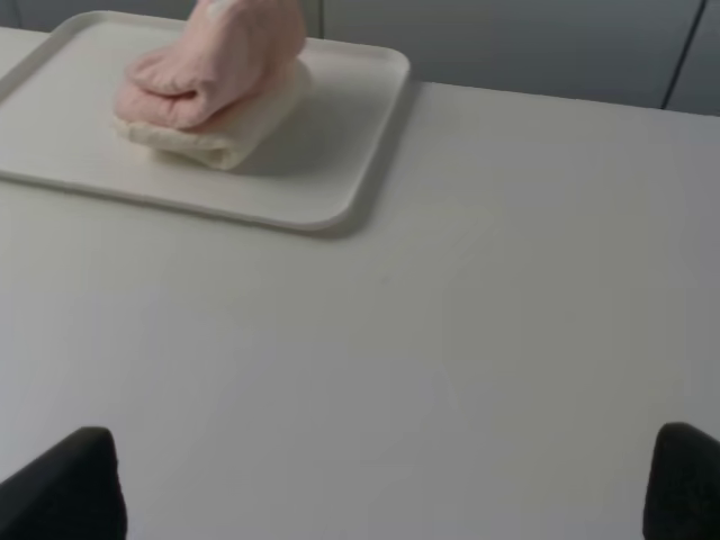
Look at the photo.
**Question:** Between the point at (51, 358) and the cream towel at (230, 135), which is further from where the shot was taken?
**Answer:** the cream towel at (230, 135)

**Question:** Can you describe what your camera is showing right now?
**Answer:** I see a pale tabletop with a white tray holding a pink cloth on top of a cream one, grey panels behind it, and dark gripper fingers at the lower corners.

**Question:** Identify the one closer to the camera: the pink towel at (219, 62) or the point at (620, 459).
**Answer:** the point at (620, 459)

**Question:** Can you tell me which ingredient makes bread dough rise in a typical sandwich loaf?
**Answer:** Yeast

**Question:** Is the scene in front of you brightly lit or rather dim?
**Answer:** Rather dim

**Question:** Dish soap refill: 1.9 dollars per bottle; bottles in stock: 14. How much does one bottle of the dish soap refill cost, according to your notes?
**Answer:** 1.9 dollars

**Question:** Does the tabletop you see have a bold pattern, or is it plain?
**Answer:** The tabletop is plain, with no bold pattern.

